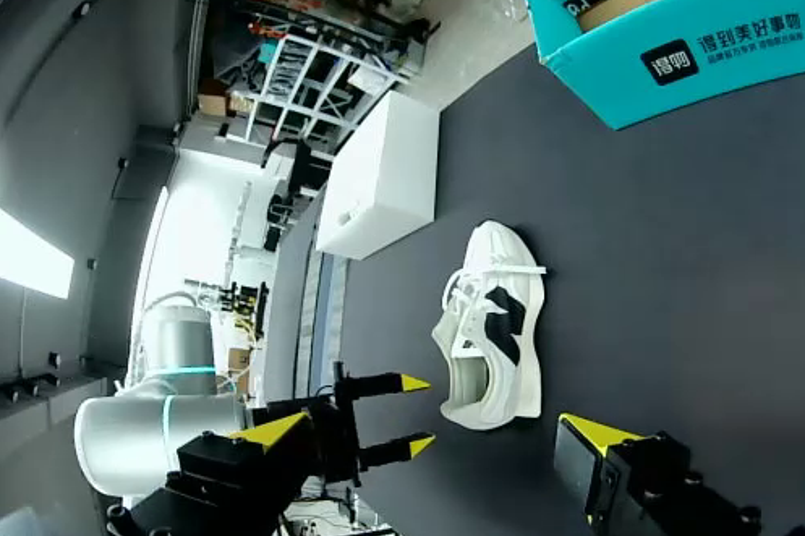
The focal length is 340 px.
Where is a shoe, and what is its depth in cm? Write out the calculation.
Location: (493, 302)
Edges: (438, 323), (533, 327)
Size in the image = sqrt((533 - 438)**2 + (327 - 323)**2) = 95 px
Physical size ~ 12.5 cm
Distance = focal length * physical size / size in the image = 340 * 12.5 / 95 = 44.7 cm
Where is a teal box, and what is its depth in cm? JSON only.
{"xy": [650, 47], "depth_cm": 21.8}
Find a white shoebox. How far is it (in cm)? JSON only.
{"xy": [381, 190], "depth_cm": 61.9}
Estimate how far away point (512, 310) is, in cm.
42.0
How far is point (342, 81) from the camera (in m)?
3.501
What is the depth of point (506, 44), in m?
1.826
